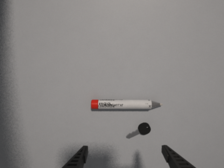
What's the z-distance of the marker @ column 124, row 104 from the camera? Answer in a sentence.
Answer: The marker @ column 124, row 104 sits about 8.9 in away.
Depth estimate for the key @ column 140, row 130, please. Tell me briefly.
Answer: Close to 9.7 in.
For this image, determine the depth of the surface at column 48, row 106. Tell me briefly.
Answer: Approximately 9.5 in.
